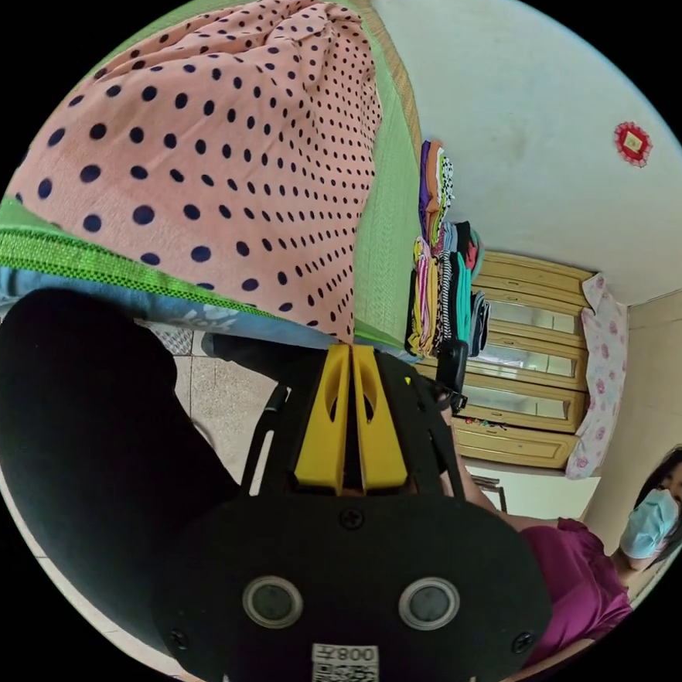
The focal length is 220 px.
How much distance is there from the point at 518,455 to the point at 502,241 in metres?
2.25

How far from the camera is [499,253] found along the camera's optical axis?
73.95 inches

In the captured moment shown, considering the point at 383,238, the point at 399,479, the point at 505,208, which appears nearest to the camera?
the point at 399,479

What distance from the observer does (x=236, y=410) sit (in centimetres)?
102.5

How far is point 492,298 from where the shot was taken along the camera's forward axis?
1892 millimetres

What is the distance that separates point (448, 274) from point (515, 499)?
2.45 meters

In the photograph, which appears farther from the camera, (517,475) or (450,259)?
(517,475)

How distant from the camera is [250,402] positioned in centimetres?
110.1

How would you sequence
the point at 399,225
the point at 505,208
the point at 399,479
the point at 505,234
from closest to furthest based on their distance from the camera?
1. the point at 399,479
2. the point at 399,225
3. the point at 505,208
4. the point at 505,234

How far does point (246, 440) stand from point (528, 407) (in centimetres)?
254.0

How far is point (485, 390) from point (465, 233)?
60.08 inches

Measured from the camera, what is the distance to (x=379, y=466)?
6.2cm

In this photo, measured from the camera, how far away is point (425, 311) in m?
0.87

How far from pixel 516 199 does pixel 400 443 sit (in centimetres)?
201.8

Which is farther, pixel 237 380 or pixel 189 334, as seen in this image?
pixel 237 380

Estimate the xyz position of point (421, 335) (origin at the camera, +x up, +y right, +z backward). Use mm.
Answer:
(24, 333, -871)

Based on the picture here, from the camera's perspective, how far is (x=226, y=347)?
2.332ft

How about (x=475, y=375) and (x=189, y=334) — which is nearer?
(x=189, y=334)

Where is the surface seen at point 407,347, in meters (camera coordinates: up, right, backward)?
(-0.026, 0.283, -0.896)

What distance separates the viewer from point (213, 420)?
2.934 ft

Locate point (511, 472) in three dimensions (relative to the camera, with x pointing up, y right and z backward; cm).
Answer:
(-134.0, 175.5, -154.9)

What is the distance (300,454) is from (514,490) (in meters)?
2.75

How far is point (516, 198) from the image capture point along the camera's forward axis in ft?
3.64
